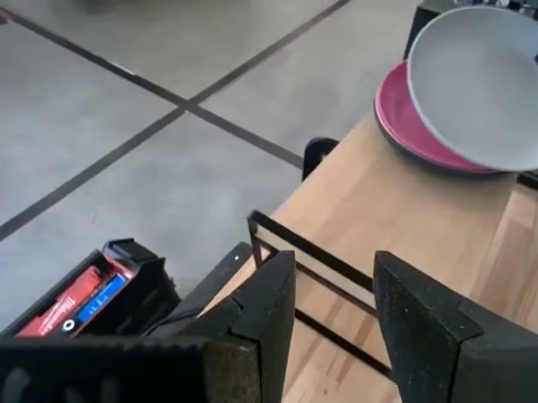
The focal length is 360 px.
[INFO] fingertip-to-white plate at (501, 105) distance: 37.4 centimetres
